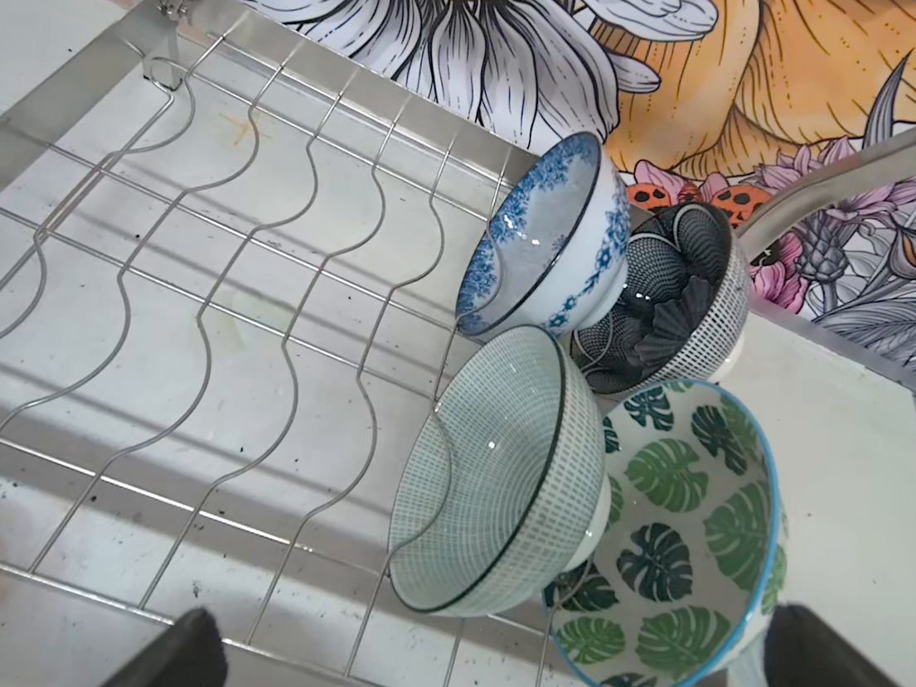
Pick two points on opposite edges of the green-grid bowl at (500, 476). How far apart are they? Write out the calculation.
True size ≈ 10.7 cm
Edges: (484, 614), (522, 325)
Size in the image = sqrt((522 - 484)^2 + (614 - 325)^2) = 291 px
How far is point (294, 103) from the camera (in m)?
0.349
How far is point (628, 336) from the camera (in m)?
0.339
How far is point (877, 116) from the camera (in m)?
0.372
